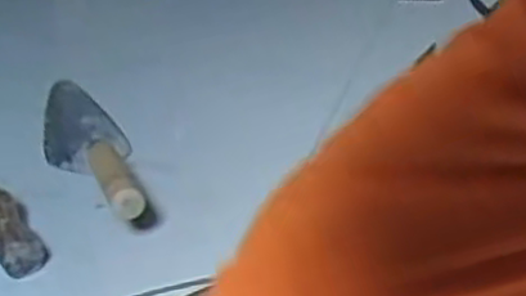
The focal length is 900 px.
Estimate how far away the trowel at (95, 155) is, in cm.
94.2
